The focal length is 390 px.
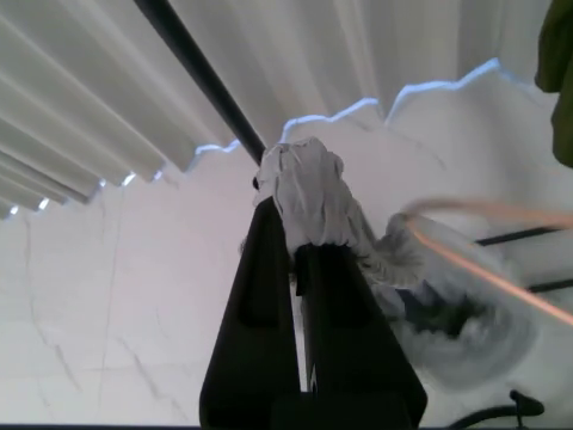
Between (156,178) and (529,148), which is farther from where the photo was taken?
(156,178)

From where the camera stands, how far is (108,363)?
1.357m

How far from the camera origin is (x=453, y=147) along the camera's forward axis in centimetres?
124.5

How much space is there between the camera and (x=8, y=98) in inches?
45.00

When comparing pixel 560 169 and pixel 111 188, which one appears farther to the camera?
pixel 111 188

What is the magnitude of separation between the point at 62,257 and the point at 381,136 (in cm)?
143.0

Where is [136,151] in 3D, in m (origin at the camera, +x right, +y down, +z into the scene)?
(-0.586, -0.252, 1.473)

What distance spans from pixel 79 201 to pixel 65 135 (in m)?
0.441

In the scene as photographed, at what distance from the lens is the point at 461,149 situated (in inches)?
48.53

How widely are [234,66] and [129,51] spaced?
305mm

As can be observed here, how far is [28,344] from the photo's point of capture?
1515 mm

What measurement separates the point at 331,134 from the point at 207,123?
45.7 cm

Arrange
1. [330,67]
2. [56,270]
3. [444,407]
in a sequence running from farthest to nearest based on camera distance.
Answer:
[56,270]
[330,67]
[444,407]

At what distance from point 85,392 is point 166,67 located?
1.173 m

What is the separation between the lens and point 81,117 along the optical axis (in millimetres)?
1258

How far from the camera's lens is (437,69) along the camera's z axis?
1.272 metres

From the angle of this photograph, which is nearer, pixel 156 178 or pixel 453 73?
pixel 453 73

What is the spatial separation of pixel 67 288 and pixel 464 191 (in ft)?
5.104

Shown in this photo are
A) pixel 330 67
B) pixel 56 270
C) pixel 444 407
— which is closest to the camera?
pixel 444 407

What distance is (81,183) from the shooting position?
1.619 metres

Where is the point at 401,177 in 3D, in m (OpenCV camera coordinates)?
(0.367, -0.120, 1.263)

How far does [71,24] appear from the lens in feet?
3.163

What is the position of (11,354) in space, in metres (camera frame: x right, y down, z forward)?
(-1.160, 0.589, 1.522)
